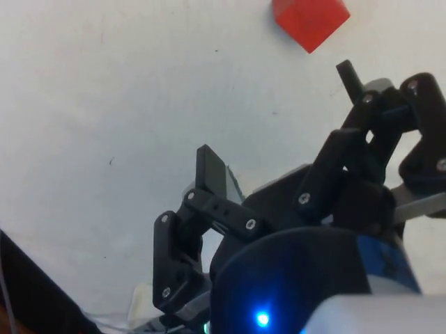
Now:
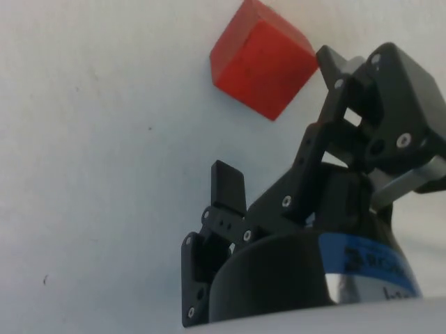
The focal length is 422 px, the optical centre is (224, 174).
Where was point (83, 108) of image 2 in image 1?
[173, 28]
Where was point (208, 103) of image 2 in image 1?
[262, 37]
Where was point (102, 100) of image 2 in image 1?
[188, 23]
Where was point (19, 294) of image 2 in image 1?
[88, 170]
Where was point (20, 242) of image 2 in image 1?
[101, 127]
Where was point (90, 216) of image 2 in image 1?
[157, 114]
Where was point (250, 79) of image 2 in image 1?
[300, 20]
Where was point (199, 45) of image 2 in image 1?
out of view
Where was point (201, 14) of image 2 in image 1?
out of view
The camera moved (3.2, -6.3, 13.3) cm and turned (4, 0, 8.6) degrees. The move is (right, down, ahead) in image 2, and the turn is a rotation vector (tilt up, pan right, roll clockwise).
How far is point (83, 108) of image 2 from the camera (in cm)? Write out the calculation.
In image 1: (173, 28)
Lens distortion: small
With the camera's turn undone = (173, 28) rotated by (-4, 0, -8.6) degrees = (155, 69)
Shift in x = 155 - 83 = 72 px
Pixels from centre = 155 - 224 = -69 px
Depth = (focal length * move right - pixels from centre * move ahead) / shift = (422 * 3.2 - (-69) * 13.3) / 72 = (1350.4 - (-917.7)) / 72 = 2268.1 / 72 = 31.5 cm
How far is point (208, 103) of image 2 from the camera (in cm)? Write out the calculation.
In image 1: (262, 37)
Lens distortion: small
With the camera's turn undone = (262, 37) rotated by (-4, 0, -8.6) degrees = (243, 65)
Shift in y = 65 - 103 = -38 px
Pixels from centre = 65 - 174 = -109 px
Depth = (focal length * move down - pixels from centre * move ahead) / shift = (422 * (-6.3) - (-109) * 13.3) / (-38) = (-2658.6 - (-1449.7)) / (-38) = -1208.9 / (-38) = 31.8 cm
